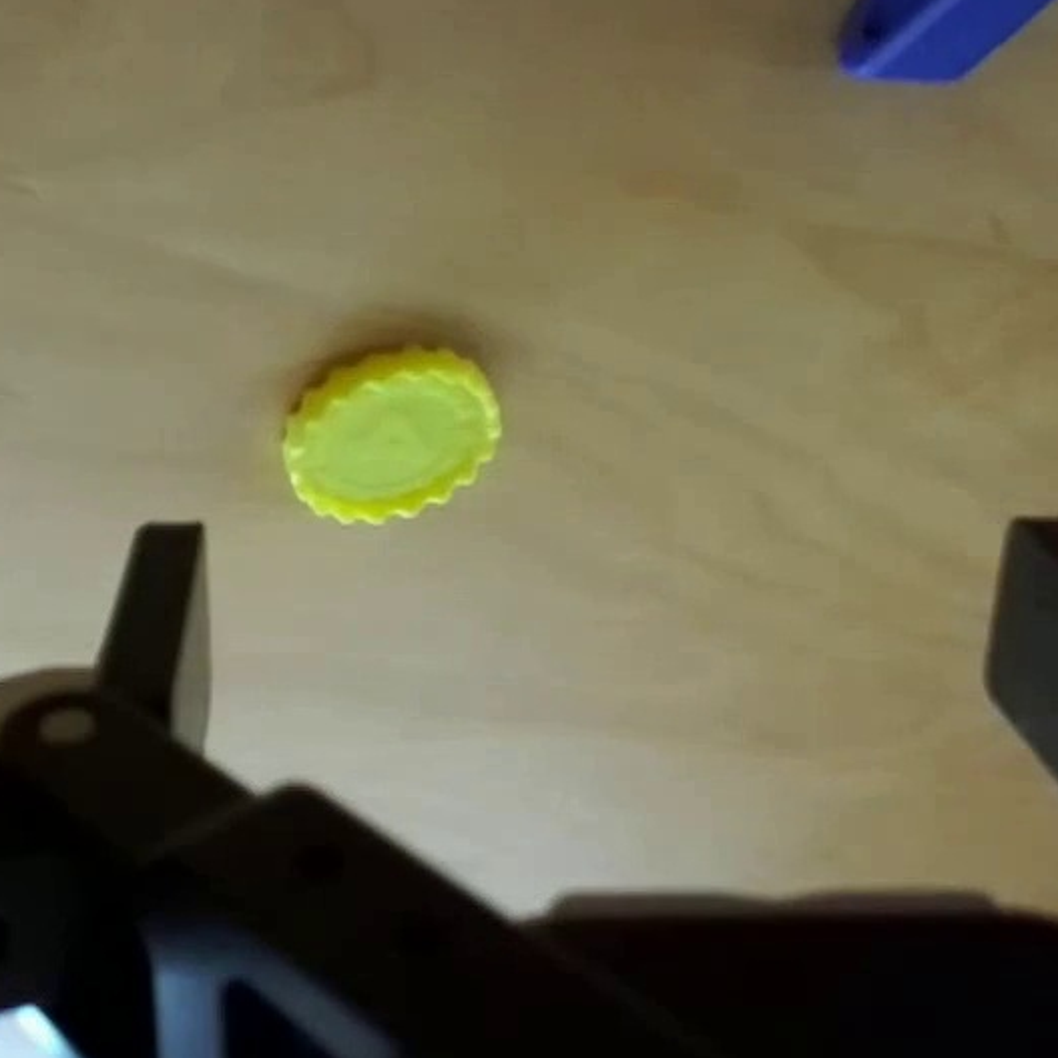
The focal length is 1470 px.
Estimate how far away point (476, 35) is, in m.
0.170
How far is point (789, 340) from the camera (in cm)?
22.7
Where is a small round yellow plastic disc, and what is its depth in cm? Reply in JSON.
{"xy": [394, 436], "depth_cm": 20.9}
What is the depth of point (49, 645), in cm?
23.1
